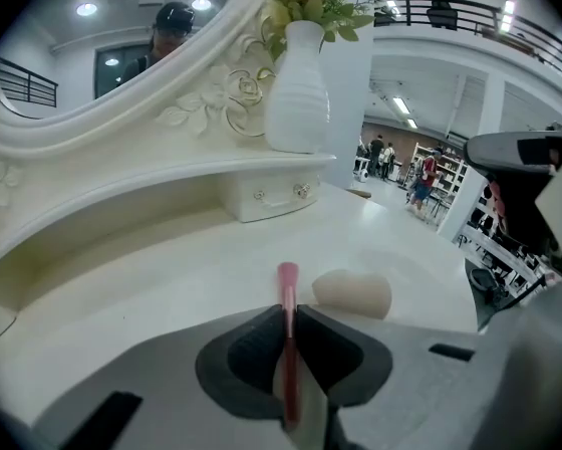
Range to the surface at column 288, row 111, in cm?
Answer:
The surface at column 288, row 111 appears at a camera distance of 18 cm.
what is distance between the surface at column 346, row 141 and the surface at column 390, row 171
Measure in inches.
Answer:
A string stretched from the surface at column 346, row 141 to the surface at column 390, row 171 would measure 199 in.
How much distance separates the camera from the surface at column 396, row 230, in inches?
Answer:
The surface at column 396, row 230 is at a depth of 9 in.
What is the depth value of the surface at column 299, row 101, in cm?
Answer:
The camera is separated from the surface at column 299, row 101 by 17 cm.
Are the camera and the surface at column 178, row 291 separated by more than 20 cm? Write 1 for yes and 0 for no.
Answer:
0
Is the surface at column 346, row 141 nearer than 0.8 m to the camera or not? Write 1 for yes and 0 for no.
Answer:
1
